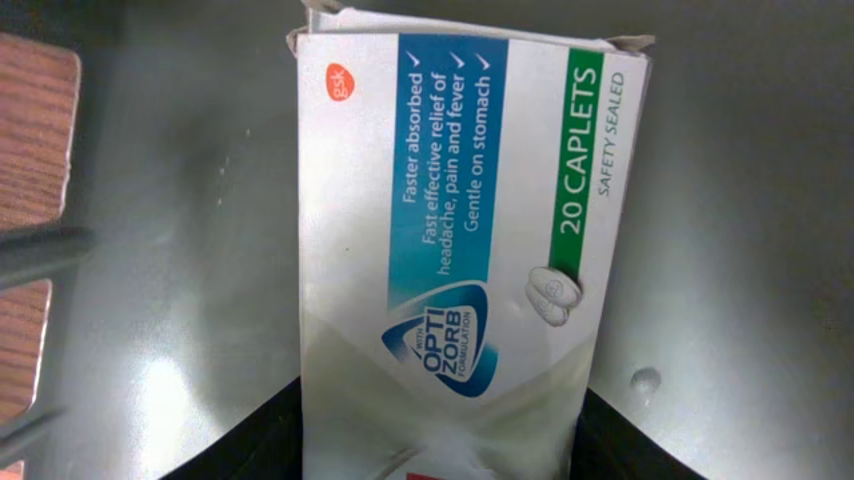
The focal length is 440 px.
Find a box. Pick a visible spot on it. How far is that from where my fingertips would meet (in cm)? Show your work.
Where the fingertips would meet: pixel (426, 393), depth: about 9.5 cm
Box: pixel (467, 128), depth: about 6.5 cm
Ahead = object depth - fingertip depth = 6.5 - 9.5 = -3.0 cm
Right of the fingertips: about 0.7 cm
Down from the fingertips: about -5.0 cm
Total distance = sqrt(ahead^2 + right^2 + down^2) = sqrt((-3.0)^2 + 0.7^2 + (-5.0)^2) = 5.9 cm
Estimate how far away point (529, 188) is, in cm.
6.7
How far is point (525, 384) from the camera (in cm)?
7.3
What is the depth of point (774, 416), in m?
0.103
